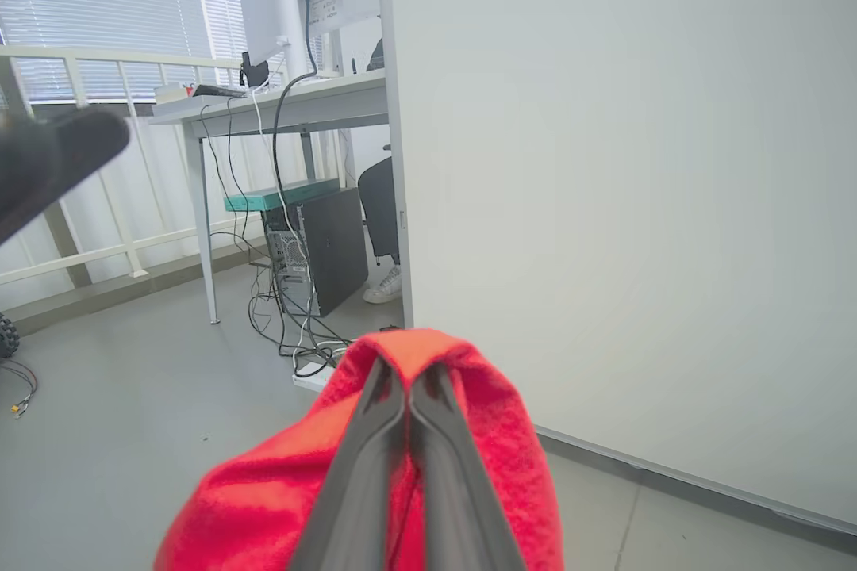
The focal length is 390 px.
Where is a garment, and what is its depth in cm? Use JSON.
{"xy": [375, 185], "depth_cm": 153.4}
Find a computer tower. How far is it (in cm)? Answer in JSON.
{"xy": [326, 216], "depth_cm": 159.1}
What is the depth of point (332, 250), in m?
1.654
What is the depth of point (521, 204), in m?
0.657
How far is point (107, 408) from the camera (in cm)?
113.4
